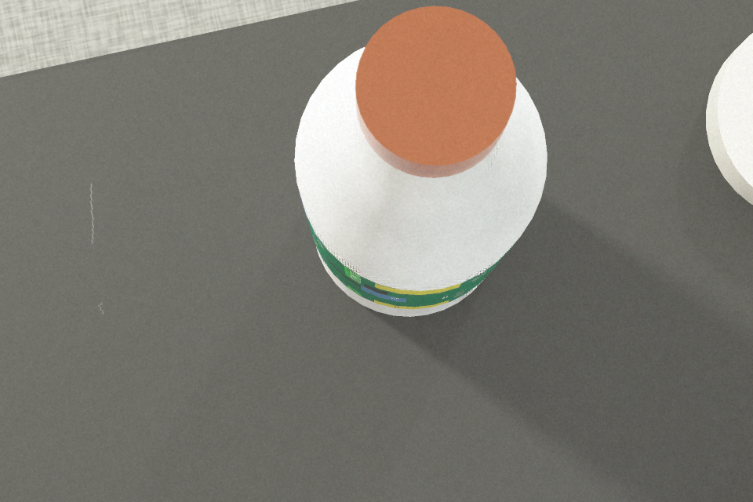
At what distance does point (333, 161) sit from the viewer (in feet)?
1.302

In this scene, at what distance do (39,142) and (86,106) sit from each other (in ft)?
0.061

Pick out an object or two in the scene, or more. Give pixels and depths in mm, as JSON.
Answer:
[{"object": "bottle", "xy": [420, 162], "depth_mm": 329}]

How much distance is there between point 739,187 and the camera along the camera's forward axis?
55.5 cm

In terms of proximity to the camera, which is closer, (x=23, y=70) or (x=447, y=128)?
(x=447, y=128)

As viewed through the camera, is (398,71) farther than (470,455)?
No

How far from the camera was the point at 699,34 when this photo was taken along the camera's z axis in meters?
0.566

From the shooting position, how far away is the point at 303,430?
0.554 meters

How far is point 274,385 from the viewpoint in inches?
21.87

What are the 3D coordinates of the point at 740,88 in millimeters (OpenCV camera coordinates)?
(111, -50, 546)

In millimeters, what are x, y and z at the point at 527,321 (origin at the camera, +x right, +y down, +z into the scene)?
(47, 22, 558)

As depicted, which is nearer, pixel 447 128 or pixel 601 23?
pixel 447 128

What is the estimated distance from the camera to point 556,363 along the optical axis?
55.6cm

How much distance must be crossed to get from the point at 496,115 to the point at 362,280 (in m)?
0.130

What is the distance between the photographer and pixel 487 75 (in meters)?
0.331

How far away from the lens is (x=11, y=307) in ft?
1.828

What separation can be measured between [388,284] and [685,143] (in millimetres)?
165

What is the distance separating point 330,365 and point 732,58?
156 mm
